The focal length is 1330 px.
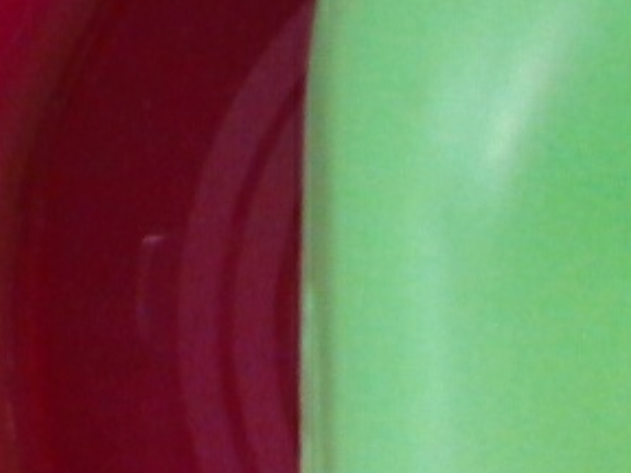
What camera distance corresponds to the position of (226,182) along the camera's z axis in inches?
6.34

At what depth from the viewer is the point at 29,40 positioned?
0.508 ft

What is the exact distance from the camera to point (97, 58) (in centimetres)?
16.0

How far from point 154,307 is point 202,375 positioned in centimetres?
1.0

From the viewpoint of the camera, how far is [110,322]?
0.529ft

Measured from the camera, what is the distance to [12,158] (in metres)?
0.16

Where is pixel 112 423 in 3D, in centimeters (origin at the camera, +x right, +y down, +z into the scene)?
(-2.5, 2.3, 16.2)

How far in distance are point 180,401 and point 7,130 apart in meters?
0.04

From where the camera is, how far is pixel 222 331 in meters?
0.16

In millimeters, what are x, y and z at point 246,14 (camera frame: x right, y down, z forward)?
(-8, -27, 160)

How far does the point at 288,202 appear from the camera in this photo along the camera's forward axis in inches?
6.36

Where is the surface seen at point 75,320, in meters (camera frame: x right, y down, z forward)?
(-0.029, 0.010, 0.161)

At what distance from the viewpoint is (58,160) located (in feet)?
0.53

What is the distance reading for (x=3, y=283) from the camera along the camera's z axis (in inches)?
6.27
